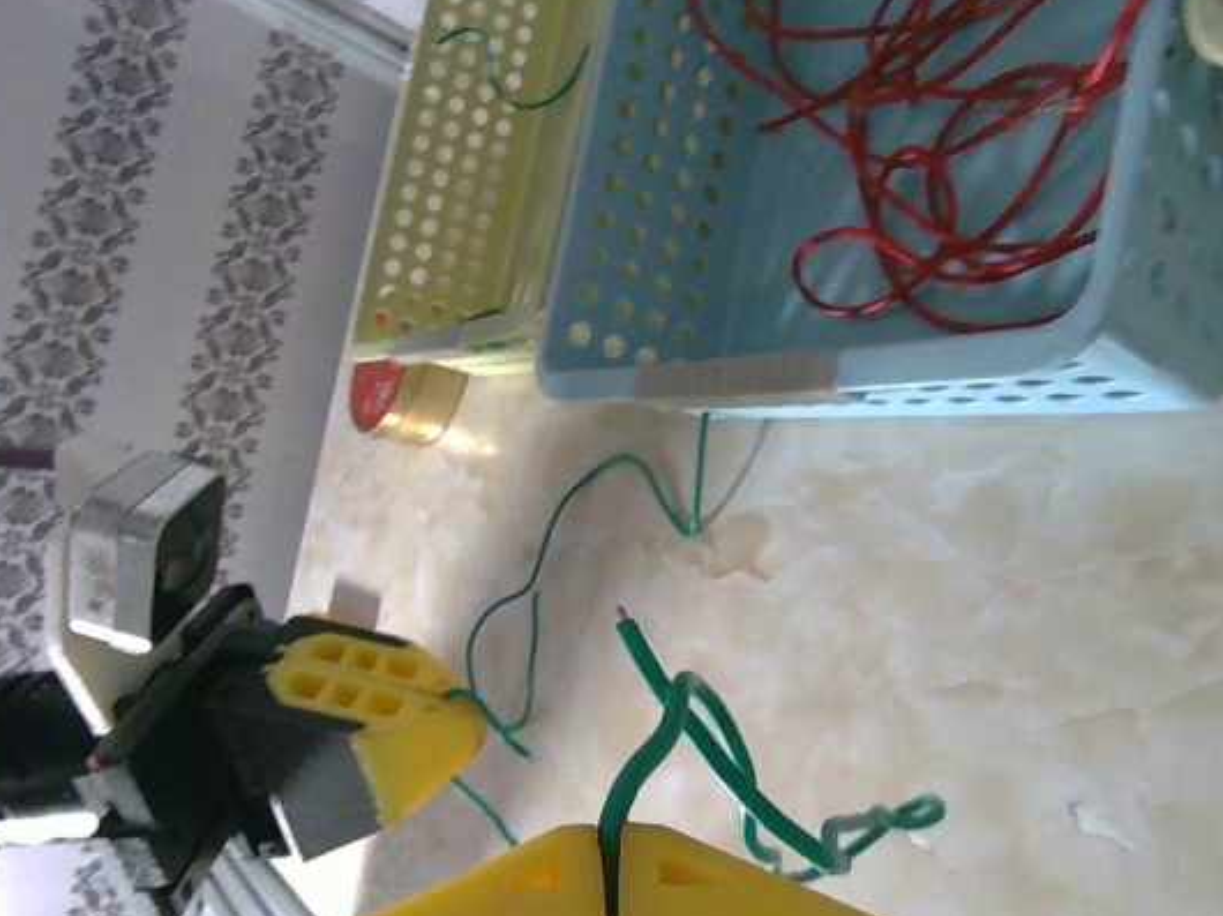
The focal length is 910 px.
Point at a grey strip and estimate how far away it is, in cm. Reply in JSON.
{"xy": [224, 398], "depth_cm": 79.5}
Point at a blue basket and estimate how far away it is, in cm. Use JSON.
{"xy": [677, 305], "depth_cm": 36.6}
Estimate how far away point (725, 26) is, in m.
0.370
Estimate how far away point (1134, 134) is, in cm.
17.3
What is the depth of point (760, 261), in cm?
37.0
